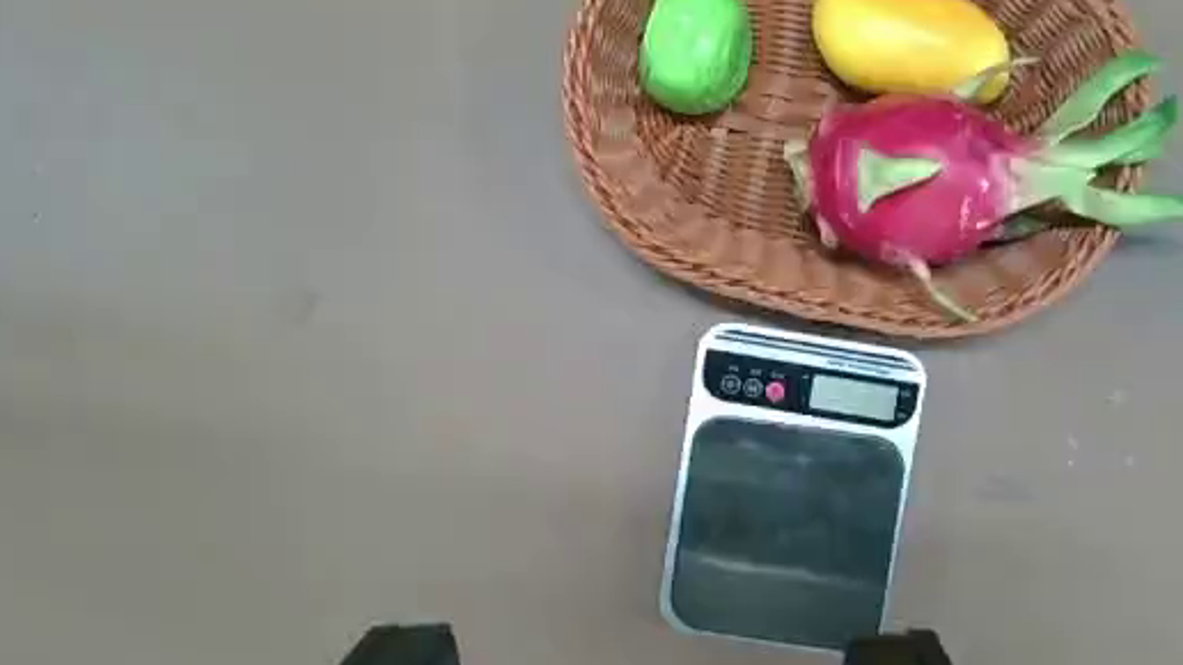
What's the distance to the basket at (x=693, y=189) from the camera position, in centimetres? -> Approximately 57.8cm.
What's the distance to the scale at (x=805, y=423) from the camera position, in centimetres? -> Approximately 57.4cm.
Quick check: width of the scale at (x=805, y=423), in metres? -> Maybe 0.145m.
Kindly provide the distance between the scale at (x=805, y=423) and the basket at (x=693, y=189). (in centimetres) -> About 16.9cm.
